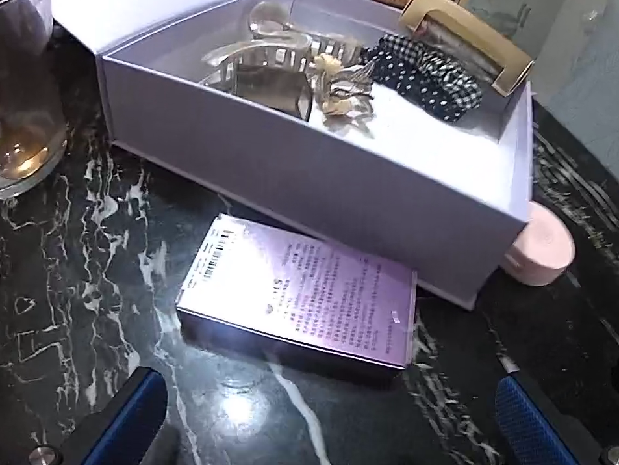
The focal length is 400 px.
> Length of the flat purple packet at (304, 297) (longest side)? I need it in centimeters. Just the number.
9.0
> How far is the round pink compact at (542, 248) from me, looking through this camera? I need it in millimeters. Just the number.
188
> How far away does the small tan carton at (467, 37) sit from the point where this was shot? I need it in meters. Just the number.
0.247
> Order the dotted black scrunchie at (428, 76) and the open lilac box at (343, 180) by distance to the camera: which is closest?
open lilac box
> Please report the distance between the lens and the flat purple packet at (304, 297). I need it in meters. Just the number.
0.152
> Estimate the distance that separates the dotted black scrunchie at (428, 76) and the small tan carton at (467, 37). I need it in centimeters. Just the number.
4.4
